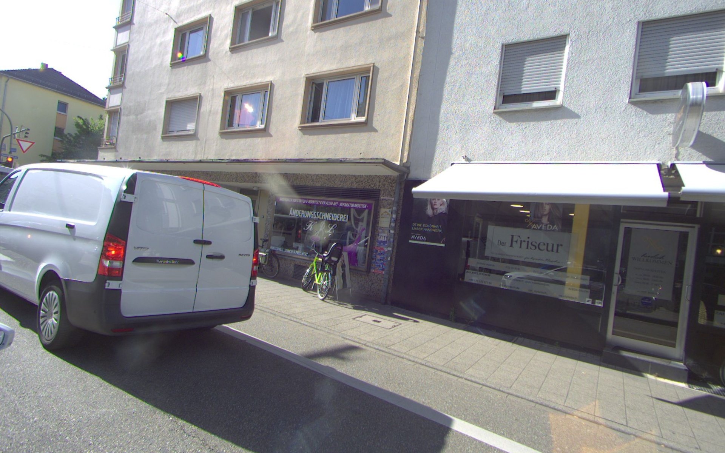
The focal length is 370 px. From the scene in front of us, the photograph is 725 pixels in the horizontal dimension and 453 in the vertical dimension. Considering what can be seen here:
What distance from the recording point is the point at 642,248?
21.0ft

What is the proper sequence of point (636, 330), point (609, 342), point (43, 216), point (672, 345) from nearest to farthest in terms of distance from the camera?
1. point (43, 216)
2. point (609, 342)
3. point (672, 345)
4. point (636, 330)

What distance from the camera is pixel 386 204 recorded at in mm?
8814

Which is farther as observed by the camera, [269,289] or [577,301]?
[269,289]

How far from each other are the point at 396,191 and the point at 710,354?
5.93 metres

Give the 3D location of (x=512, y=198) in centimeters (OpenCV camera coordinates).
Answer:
(217, -54, 545)

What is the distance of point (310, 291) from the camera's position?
8780mm

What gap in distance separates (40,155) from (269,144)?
4354 cm

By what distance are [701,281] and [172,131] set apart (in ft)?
52.9

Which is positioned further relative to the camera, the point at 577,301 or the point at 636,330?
the point at 636,330

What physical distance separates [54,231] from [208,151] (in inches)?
380

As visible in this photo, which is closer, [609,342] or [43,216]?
[43,216]

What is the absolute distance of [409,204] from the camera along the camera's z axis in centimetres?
846

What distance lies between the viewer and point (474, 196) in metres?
5.73

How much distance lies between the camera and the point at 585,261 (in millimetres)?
6536

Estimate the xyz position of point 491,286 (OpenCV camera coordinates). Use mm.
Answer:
(2517, 947, 7381)

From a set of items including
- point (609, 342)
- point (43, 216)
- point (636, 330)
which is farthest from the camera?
point (636, 330)

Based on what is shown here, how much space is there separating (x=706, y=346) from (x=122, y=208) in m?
7.80

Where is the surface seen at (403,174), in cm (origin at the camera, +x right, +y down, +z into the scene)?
(90, -137, 858)

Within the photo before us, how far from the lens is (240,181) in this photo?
11771 millimetres

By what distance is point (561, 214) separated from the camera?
6.90m

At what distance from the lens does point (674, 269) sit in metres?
6.13

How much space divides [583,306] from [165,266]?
252 inches
